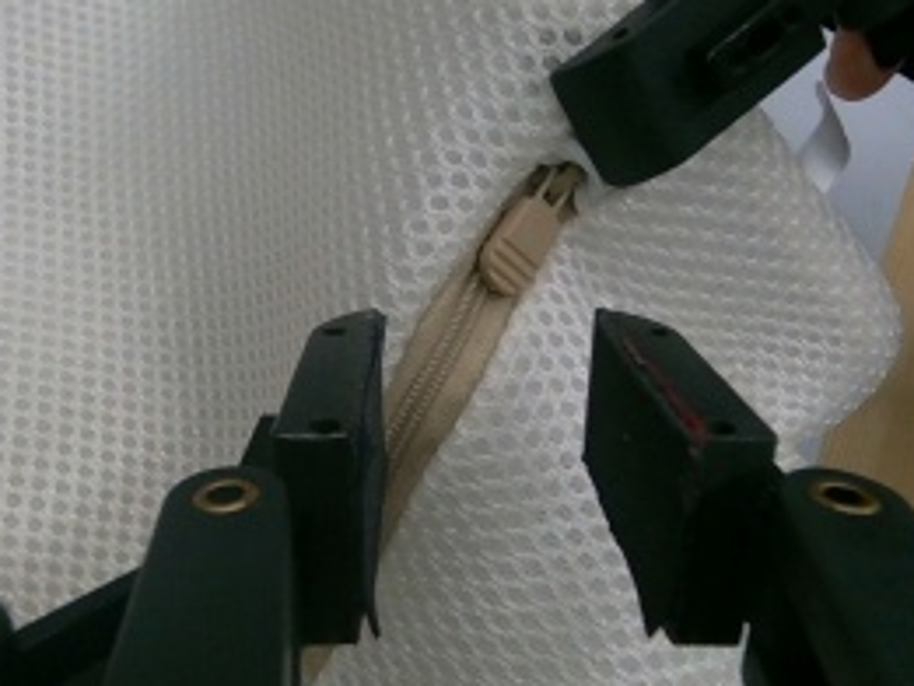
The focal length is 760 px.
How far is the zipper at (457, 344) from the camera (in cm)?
13.1
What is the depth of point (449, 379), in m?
0.132
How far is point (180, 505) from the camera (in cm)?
7.0
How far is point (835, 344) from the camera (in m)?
0.153
